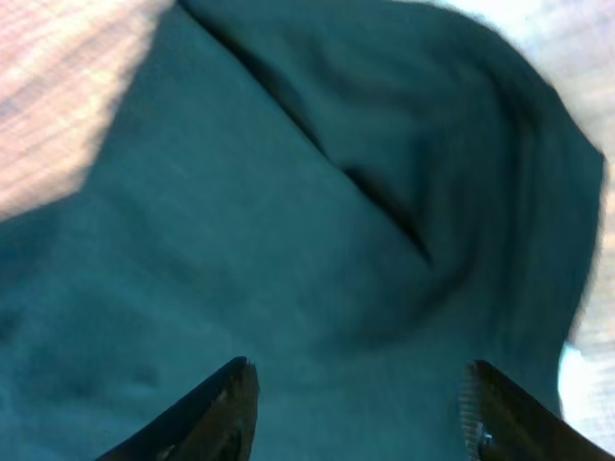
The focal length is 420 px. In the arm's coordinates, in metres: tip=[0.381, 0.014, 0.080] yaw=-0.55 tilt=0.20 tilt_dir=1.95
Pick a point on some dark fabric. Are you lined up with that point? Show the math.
Dark fabric: pixel (328, 219)
Going straight down, the gripper lands at: (391, 248)
Offset right in the picture ≈ -0.027 m
Offset up in the picture ≈ 0.012 m
Picture right, in the arm's axes = (cos(yaw), sin(yaw)) = (cos(-0.55), sin(-0.55)) = (0.853, -0.523)
Picture up, in the arm's axes = (-sin(yaw), cos(yaw)) = (0.523, 0.853)
Move = offset right × picture right + offset up × picture up = -0.027 × (0.853, -0.523) + 0.012 × (0.523, 0.853) = (-0.017, 0.024) m
Target = tip + move = (0.381, 0.014) + (-0.017, 0.024) = (0.364, 0.038) m
Distance to move = √((-0.017)² + 0.024²) = 0.029 m
Lined up (within 0.02 m)? 0.029 ≥ 0.02, so no
